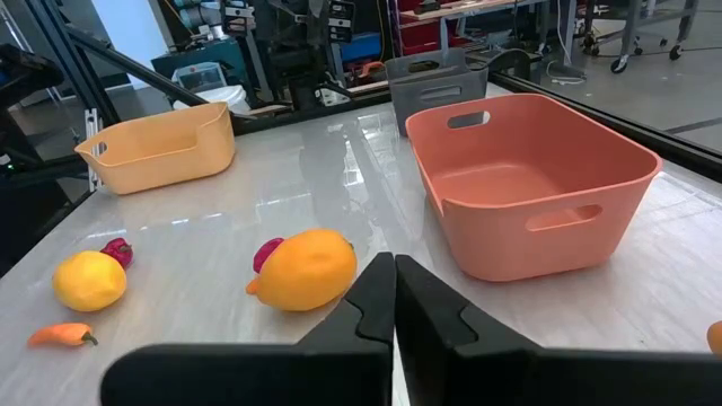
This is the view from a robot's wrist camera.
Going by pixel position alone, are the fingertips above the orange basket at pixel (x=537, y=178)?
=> No
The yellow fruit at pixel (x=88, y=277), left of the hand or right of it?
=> Left
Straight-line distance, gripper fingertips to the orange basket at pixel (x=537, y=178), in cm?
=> About 33 cm
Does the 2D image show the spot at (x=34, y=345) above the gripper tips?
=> No
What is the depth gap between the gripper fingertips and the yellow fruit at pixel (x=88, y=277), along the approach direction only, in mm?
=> About 163 mm
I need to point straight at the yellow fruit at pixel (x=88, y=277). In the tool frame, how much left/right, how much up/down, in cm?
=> 24 cm to the left and 11 cm down
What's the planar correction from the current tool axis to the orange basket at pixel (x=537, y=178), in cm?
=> 17 cm to the right and 5 cm down
